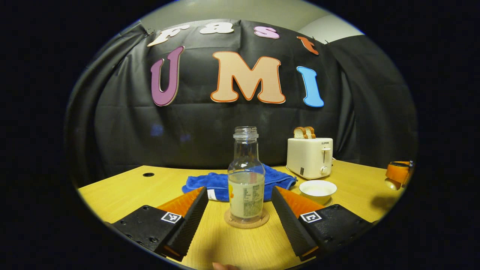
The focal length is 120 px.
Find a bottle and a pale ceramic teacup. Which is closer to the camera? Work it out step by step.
Bottle: at (245, 168), depth ≈ 17.4 cm
Pale ceramic teacup: at (317, 189), depth ≈ 21.5 cm
Comparison: 17.4 < 21.5
Closer to the camera: bottle
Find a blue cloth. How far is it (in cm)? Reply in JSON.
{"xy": [214, 180], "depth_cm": 34.4}
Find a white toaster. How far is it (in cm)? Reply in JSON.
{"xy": [309, 151], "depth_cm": 35.1}
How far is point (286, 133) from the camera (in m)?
0.541
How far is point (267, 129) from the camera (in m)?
0.534
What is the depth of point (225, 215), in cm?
20.1
